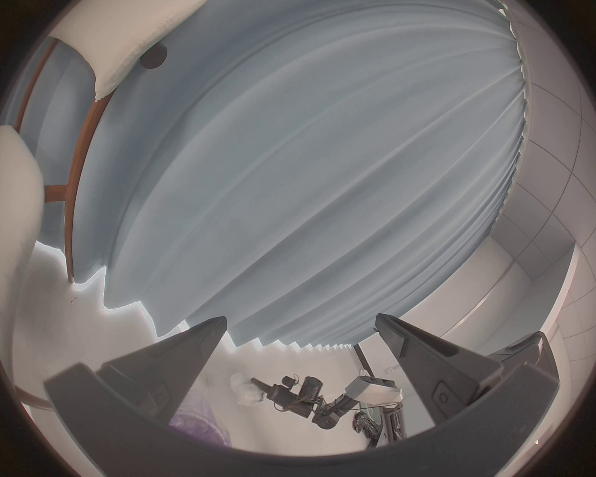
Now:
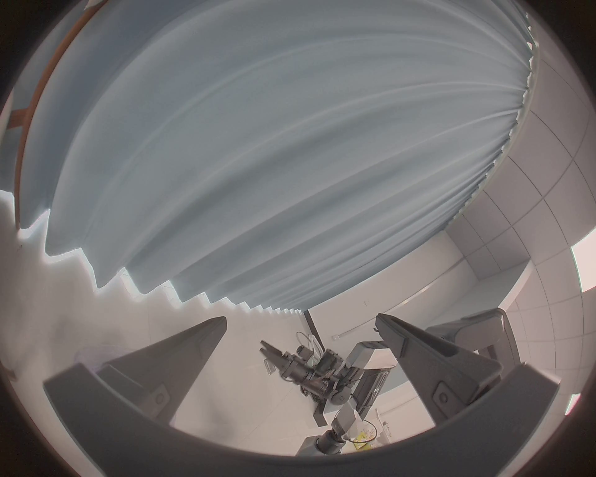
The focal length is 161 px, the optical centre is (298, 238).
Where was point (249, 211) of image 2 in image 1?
[300, 268]
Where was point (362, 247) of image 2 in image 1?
[408, 276]
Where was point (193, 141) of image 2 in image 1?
[248, 219]
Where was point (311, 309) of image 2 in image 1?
[361, 343]
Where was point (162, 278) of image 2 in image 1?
hidden
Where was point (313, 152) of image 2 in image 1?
[352, 207]
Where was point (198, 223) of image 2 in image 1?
[254, 281]
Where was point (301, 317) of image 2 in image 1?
[352, 351]
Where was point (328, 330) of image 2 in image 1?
[381, 363]
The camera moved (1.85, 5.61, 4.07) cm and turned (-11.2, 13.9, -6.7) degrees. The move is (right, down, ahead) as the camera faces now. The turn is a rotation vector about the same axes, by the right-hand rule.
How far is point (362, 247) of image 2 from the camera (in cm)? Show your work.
Same point in image 1: (408, 276)
Lens distortion: too large to triangulate
Estimated depth ~ 96.1 cm
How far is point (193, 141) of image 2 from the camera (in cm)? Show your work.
Same point in image 1: (248, 219)
Lens distortion: too large to triangulate
Estimated depth ~ 21.7 cm
